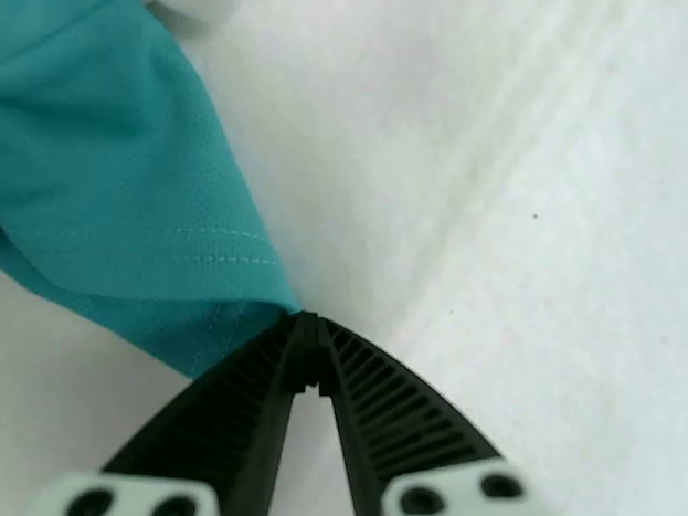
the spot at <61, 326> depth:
0.143 meters
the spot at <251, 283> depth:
0.116 meters
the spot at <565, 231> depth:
0.129 meters
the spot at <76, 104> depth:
0.107 meters
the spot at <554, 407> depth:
0.136 meters
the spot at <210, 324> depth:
0.123 meters
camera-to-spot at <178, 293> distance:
0.114 meters
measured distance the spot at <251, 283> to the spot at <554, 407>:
0.089 meters
